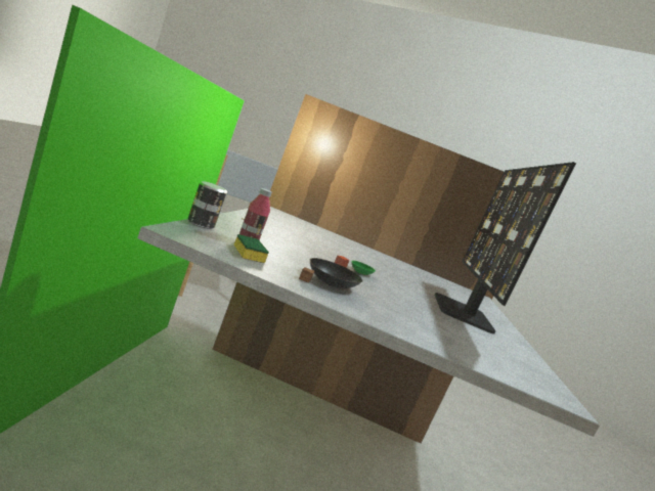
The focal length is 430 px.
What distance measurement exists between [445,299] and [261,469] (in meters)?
0.83

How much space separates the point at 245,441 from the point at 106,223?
2.900ft

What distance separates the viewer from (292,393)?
194.3 centimetres

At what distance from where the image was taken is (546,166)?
1.13 m

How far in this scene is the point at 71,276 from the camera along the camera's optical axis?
47.63 inches

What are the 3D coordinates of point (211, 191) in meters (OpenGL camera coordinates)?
(-0.298, 0.138, -1.101)

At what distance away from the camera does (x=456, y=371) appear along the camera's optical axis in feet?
2.91

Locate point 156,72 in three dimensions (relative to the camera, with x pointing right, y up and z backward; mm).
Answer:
(-482, 487, -1205)

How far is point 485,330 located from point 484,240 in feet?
1.07

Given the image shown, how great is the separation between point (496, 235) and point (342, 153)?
30.55 inches

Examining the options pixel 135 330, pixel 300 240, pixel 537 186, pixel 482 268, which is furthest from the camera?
pixel 135 330

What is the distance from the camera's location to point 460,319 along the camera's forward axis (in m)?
1.24

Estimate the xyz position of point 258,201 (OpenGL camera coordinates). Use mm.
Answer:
(-176, 114, -1095)

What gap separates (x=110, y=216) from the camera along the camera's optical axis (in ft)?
4.17

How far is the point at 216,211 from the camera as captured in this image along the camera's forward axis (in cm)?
112.8

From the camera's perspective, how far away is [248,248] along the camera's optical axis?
100.2 centimetres

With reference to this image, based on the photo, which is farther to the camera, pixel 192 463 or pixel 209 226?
pixel 192 463

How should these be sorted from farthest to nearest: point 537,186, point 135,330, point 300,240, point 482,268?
point 135,330, point 300,240, point 482,268, point 537,186

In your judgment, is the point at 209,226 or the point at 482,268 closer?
the point at 209,226

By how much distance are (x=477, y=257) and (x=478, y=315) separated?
0.641 ft

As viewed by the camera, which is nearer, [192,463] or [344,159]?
[192,463]

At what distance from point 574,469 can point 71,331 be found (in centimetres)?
250.0

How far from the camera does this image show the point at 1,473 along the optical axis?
1.09 meters
